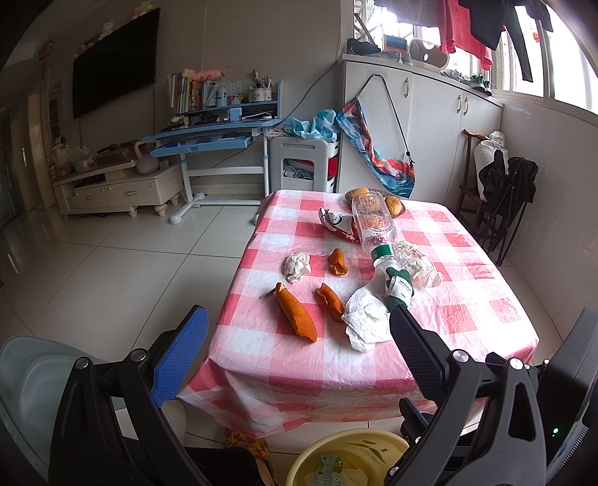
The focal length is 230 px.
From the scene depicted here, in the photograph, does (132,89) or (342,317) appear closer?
(342,317)

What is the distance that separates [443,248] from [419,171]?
1131mm

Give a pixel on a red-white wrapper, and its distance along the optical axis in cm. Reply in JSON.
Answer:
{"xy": [334, 224], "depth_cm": 43.2}

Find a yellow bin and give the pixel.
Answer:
(347, 445)

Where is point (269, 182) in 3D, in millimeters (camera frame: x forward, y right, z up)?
(1469, -182, 391)

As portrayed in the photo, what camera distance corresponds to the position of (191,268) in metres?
1.02

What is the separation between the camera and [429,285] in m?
0.32

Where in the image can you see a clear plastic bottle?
(373, 224)

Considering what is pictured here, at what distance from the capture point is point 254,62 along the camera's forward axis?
118.4cm

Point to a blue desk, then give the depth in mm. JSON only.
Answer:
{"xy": [209, 138], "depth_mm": 1061}

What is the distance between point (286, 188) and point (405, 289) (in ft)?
4.01

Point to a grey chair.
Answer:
[26,374]

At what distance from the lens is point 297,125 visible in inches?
47.92

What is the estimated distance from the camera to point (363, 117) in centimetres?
114.8

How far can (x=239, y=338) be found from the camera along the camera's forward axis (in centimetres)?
24.9

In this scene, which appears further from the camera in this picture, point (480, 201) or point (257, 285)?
point (480, 201)

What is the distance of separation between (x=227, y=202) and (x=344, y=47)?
1381 mm

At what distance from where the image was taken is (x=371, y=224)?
14.05 inches

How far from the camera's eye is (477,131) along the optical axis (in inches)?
42.57

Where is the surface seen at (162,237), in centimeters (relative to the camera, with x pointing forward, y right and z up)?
(123.7, -82.5, 3.4)

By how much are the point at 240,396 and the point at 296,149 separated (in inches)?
49.48

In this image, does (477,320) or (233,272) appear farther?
(233,272)
